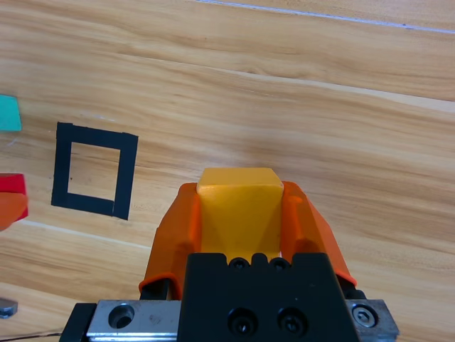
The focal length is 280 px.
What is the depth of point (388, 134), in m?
0.293
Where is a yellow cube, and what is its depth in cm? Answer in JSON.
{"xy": [239, 211], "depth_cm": 13.6}
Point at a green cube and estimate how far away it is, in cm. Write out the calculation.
Location: (9, 112)
Opposite edges: (11, 96), (11, 131)
Span in pixels = 131 − 96 = 35 px
Real span ≈ 4.2 cm
Distance = focal length × real span / span in pixels = 280 × 4.2 / 35 = 33.6 cm
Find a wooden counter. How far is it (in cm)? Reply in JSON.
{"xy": [320, 129], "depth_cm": 30.0}
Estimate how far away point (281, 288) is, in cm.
7.3
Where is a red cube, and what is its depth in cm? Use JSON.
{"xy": [11, 184], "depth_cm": 23.8}
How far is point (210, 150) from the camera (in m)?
0.316
